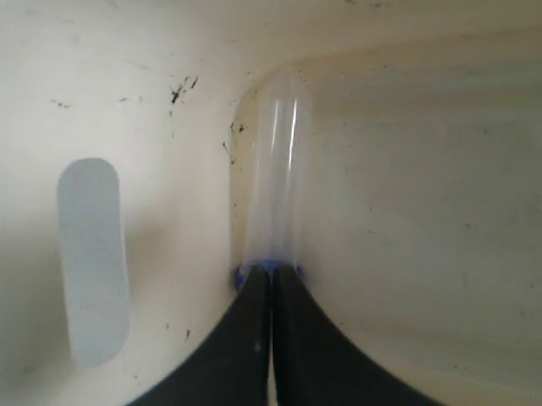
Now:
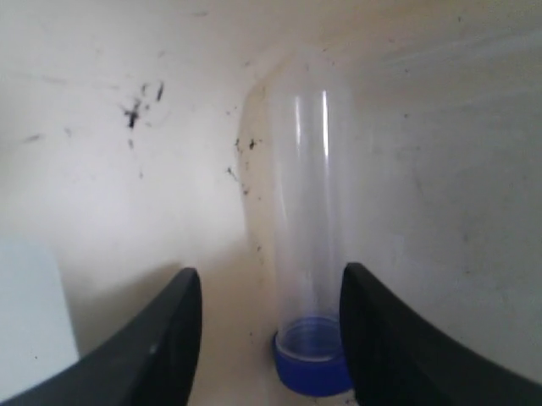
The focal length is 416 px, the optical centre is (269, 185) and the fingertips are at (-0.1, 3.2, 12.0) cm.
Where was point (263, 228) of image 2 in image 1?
[240, 191]
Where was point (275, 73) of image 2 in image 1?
[266, 81]
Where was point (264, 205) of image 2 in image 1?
[243, 174]
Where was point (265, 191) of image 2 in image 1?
[245, 164]
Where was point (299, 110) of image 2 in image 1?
[278, 110]
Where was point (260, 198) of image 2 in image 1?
[241, 168]
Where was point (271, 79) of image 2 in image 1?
[262, 85]
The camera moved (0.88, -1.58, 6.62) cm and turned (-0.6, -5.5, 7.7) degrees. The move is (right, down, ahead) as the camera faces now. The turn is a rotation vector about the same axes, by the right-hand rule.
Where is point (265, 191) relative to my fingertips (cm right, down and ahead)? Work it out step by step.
Match in image 1: (245, 164)
Lens distortion: small
With the camera's turn undone = (245, 164) rotated by (0.6, 5.5, -7.7) degrees = (282, 160)
Disparity in y = 160 − 191 = -31 px
Pixels from centre = 160 − 185 = -25 px
Depth = (focal length × move down − pixels from centre × move ahead) ÷ disparity = (416 × (-1.58) − (-25) × 6.62) ÷ (-31) = (-657.28 − (-165.5)) ÷ (-31) = -491.78 ÷ (-31) = 15.9 cm
Right of the camera = (x − centre x) × depth ÷ focal length = (265 − 269) × 15.9 ÷ 416 = -0.2 cm
Down from the camera = (y − centre y) × depth ÷ focal length = (191 − 185) × 15.9 ÷ 416 = 0.2 cm
From the fingertips = (right, down, depth) − fingertips = (-0.2, 0.2, 15.9) − (-0.1, 3.2, 12.0) = (-0.1, -3.0, 3.9) cm
Would closing now pinch that exact spot? no
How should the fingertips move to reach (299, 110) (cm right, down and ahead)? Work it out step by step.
Match in image 1: (278, 110)
Lens distortion: small
With the camera's turn undone = (278, 110) rotated by (0.6, 5.5, -7.7) degrees = (308, 102)
Disparity in x = 308 − 299 = 9 px, too small to triangulate
Depth ≈ 14.4 cm
Right of the camera = (x − centre x) × depth ÷ focal length = (299 − 269) × 14.4 ÷ 416 = 1.0 cm
Down from the camera = (y − centre y) × depth ÷ focal length = (110 − 185) × 14.4 ÷ 416 = -2.6 cm
From the fingertips = (right, down, depth) − fingertips = (1.0, -2.6, 14.4) − (-0.1, 3.2, 12.0) = (1.1, -5.8, 2.4) cm
Would closing now pinch that exact spot? no
